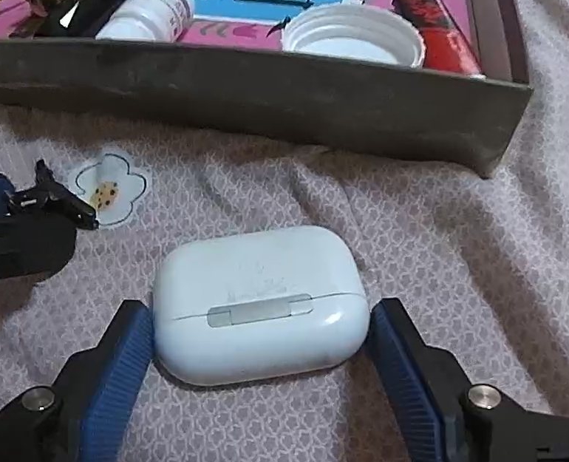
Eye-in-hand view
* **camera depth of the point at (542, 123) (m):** 0.147
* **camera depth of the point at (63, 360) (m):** 0.120
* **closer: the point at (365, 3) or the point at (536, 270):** point at (536, 270)
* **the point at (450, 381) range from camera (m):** 0.085
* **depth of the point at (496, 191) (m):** 0.138
